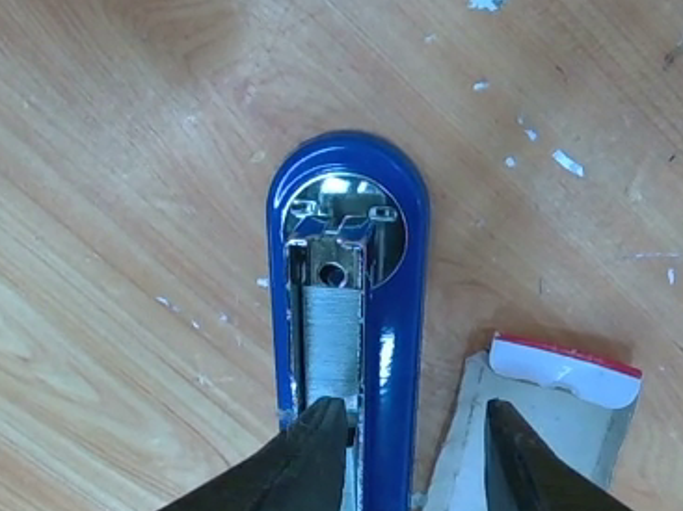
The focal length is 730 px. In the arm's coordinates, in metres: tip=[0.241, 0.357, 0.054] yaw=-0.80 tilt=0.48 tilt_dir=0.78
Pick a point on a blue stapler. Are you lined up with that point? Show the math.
Blue stapler: pixel (348, 201)
Where the gripper would land: (419, 352)
Error right in the picture ≈ -0.015 m
Error up in the picture ≈ 0.038 m
Picture right, in the arm's axes = (cos(yaw), sin(yaw)) = (cos(-0.80), sin(-0.80)) = (0.697, -0.717)
Picture up, in the arm's axes = (-sin(yaw), cos(yaw)) = (0.717, 0.697)
Move = error right * picture right + error up * picture up = -0.015 * (0.697, -0.717) + 0.038 * (0.717, 0.697) = (0.017, 0.037) m
Goal = tip + move = (0.241, 0.357) + (0.017, 0.037) = (0.258, 0.394) m
Distance to move = sqrt(0.017^2 + 0.037^2) = 0.041 m
Lined up (within 0.02 m)? 0.041 >= 0.02, so no
